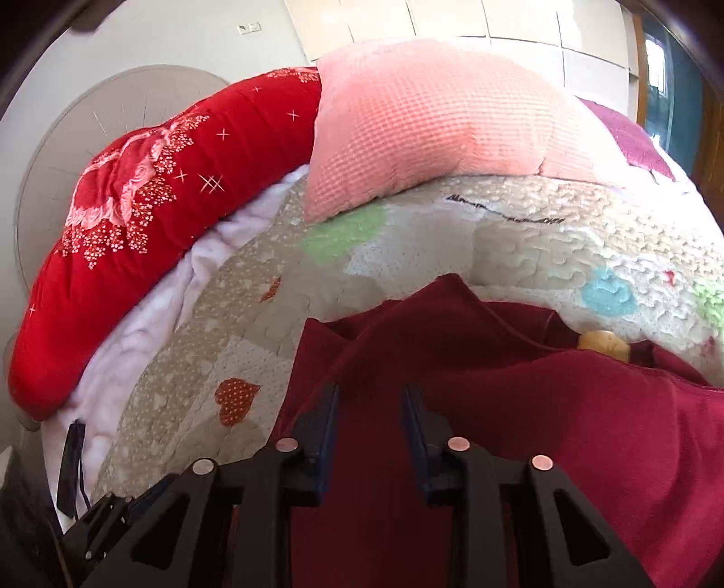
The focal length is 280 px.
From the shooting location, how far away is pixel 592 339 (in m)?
0.135

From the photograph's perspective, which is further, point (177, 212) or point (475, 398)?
point (177, 212)

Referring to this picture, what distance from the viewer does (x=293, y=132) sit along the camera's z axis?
0.361 m

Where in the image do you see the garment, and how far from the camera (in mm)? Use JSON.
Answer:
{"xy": [565, 406], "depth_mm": 99}

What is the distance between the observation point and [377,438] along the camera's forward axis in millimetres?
130

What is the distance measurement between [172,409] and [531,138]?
43.7 centimetres

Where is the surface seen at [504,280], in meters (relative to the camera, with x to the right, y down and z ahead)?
(0.105, -0.030, 0.188)

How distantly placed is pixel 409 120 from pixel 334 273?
16.1 centimetres

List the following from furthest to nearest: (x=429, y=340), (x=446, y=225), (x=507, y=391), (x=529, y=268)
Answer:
1. (x=446, y=225)
2. (x=529, y=268)
3. (x=429, y=340)
4. (x=507, y=391)

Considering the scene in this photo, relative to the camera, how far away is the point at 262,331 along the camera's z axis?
22.9cm

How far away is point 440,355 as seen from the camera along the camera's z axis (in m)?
0.145

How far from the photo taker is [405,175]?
0.245 metres

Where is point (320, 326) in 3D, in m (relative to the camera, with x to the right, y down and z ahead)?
(-0.027, 0.004, 0.177)

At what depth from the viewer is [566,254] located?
18.4cm

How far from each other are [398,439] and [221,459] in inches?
5.39

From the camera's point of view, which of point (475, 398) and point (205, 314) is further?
point (205, 314)

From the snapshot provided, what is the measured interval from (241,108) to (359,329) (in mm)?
408

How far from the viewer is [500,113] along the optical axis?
0.188m
